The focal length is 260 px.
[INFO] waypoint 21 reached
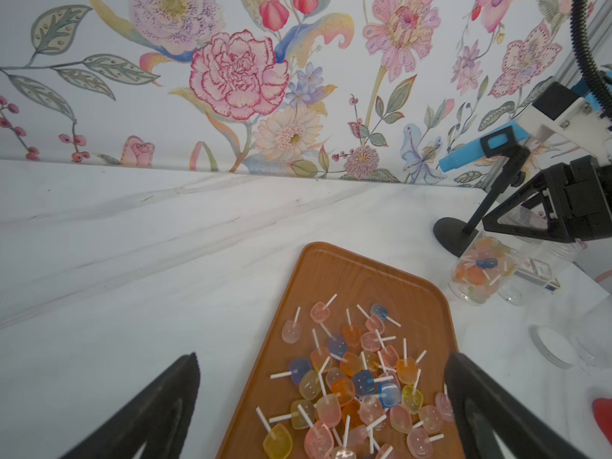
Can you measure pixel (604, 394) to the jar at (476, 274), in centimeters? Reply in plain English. About 22.5 cm apart.
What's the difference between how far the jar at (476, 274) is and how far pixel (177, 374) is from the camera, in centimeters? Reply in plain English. Around 24.0 cm, I think.
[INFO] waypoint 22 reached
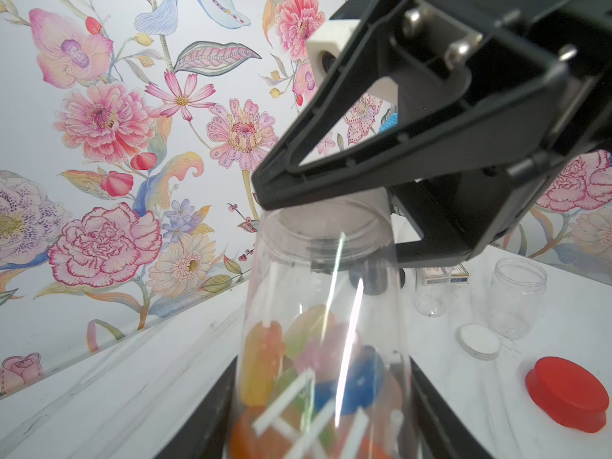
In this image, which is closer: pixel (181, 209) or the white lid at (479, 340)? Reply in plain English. Pretty sure it's the white lid at (479, 340).
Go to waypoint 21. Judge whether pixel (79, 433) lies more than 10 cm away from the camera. Yes.
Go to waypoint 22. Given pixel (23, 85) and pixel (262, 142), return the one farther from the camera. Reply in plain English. Farther: pixel (262, 142)
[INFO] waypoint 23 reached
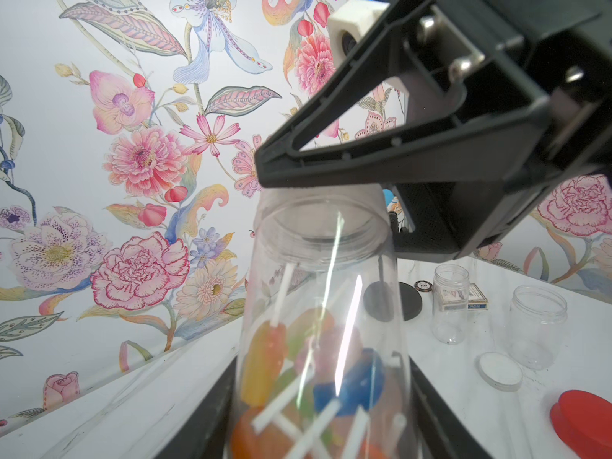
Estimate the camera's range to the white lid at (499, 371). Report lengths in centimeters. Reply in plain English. Approximately 36.7 cm.
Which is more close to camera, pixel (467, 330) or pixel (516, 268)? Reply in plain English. Pixel (467, 330) is closer to the camera.
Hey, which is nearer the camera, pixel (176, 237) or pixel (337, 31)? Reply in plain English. pixel (337, 31)
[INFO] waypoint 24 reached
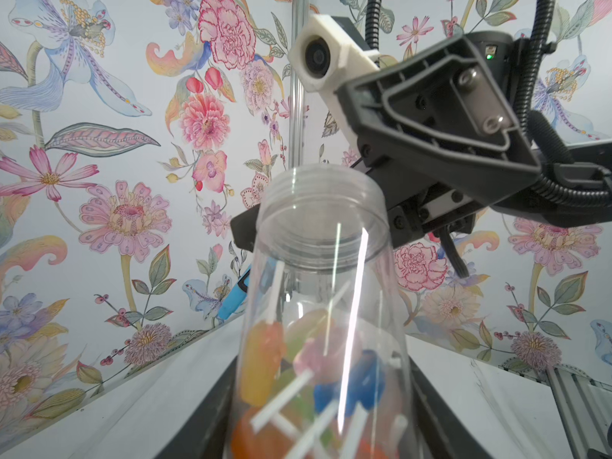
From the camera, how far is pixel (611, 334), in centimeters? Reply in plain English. Its depth is about 49.8 cm.
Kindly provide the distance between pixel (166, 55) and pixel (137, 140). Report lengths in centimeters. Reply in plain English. That's roughly 17.6 cm.
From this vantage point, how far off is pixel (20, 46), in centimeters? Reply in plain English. It's roughly 38.2 cm from the lens.
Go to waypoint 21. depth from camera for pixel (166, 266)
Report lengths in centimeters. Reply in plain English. 32.6 cm from the camera.
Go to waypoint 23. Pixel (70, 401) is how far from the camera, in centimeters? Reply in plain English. It's about 48.1 cm away.
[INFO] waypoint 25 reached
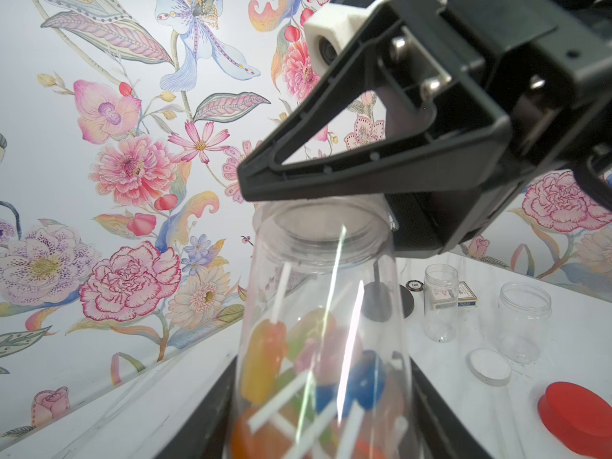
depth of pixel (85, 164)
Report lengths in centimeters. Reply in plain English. It's roughly 43.2 cm from the lens.
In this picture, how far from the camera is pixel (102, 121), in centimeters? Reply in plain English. Close to 43.3 cm.
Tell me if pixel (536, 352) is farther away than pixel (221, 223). No.
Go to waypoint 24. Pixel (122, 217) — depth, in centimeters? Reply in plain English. I'd estimate 50.9 cm.
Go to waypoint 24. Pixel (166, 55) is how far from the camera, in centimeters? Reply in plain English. The depth is 53.3 cm.
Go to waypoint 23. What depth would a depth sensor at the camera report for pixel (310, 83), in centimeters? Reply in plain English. The camera is 60.2 cm from pixel (310, 83).
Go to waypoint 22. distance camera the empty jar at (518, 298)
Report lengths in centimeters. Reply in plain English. The camera is 35.3 cm from the empty jar at (518, 298).
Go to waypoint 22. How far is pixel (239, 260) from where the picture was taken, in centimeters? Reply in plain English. I'd say 61.0 cm.
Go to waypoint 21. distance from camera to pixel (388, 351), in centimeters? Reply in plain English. It's roughly 29.3 cm from the lens.
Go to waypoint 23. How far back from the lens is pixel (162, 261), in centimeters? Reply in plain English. Roughly 51.5 cm.
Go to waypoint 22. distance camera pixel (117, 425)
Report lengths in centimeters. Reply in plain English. About 35.6 cm from the camera.
